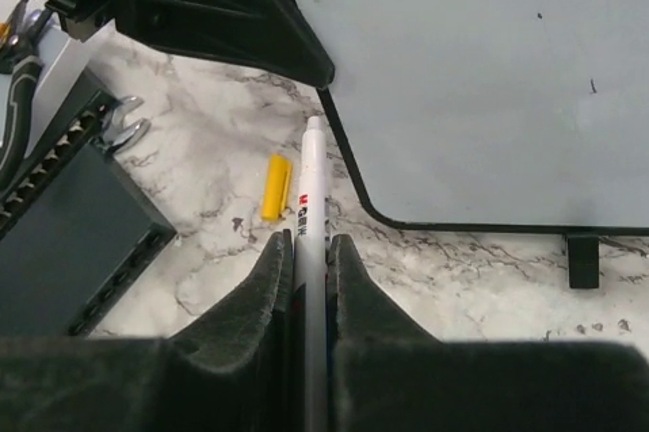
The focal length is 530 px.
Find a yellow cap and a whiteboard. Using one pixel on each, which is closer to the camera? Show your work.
Yellow cap: at (278, 179), depth ≈ 33.3 cm
Whiteboard: at (549, 54), depth ≈ 18.8 cm
Compare the depths: 18.8 < 33.3
Closer: whiteboard
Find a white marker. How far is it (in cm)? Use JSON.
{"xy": [312, 240], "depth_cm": 14.4}
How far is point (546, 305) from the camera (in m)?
0.258
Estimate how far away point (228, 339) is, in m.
0.079
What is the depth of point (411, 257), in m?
0.292
